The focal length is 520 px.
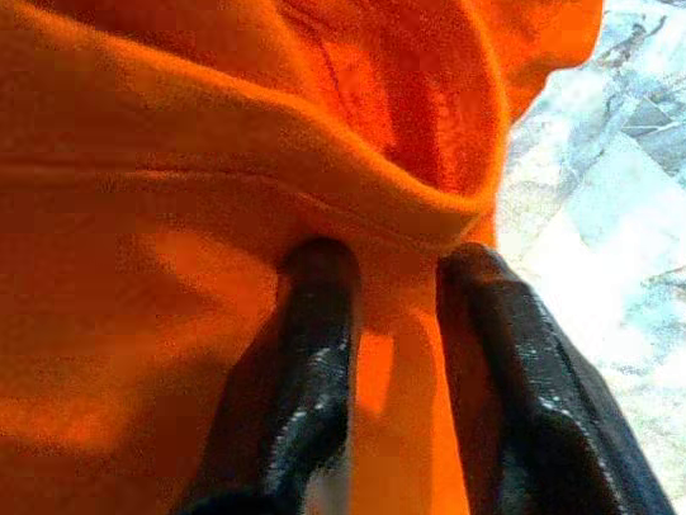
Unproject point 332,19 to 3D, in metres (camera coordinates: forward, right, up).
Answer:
(0.092, -0.002, 0.043)

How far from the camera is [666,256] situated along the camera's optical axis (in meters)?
0.782

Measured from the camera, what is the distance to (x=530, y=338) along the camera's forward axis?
2.56 inches

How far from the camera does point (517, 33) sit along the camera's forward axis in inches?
4.76

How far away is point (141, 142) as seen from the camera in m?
0.070

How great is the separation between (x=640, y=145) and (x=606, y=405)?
3.361 feet

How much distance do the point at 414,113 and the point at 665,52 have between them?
1232 millimetres

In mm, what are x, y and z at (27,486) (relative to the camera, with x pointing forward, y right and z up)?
(72, -43, -31)

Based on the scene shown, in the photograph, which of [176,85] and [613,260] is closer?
[176,85]

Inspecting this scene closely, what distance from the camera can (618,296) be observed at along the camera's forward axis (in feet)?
2.512

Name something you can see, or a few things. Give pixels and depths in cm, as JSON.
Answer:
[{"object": "orange garment", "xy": [143, 140], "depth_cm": 7.0}]

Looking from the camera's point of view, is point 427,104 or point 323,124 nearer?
point 323,124

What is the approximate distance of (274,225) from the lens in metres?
0.088

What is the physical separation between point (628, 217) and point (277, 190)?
905 millimetres

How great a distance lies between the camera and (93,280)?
7.5 cm

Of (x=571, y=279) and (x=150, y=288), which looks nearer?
(x=150, y=288)

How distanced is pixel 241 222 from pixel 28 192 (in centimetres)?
3.0

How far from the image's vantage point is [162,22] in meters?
0.065
